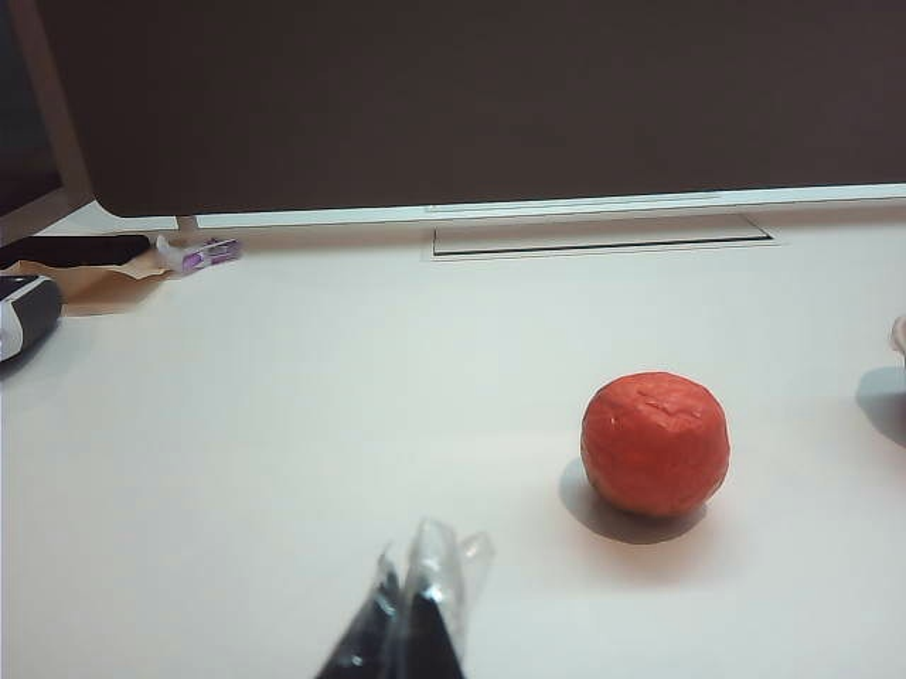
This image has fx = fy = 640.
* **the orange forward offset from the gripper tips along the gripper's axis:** 17.5 cm
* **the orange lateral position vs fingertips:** 9.6 cm right
